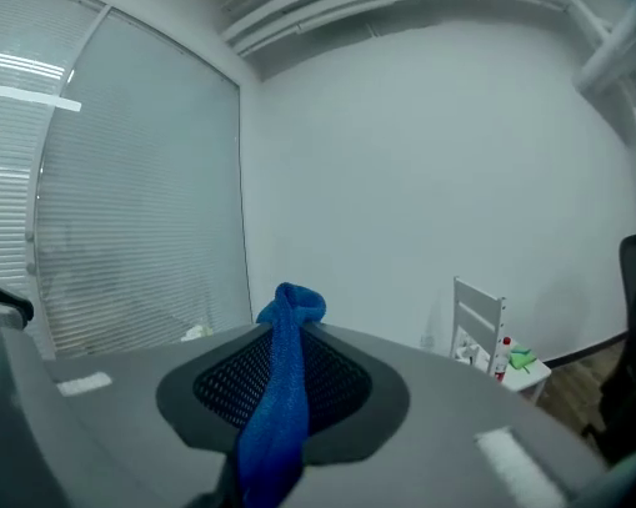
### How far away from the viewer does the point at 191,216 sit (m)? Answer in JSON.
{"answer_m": 0.830}

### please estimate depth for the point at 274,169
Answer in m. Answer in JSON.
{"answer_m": 1.285}

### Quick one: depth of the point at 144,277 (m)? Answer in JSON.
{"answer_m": 0.603}

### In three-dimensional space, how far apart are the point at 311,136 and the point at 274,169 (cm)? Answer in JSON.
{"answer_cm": 36.4}

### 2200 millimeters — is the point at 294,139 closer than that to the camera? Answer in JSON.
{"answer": true}

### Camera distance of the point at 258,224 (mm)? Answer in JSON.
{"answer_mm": 1272}

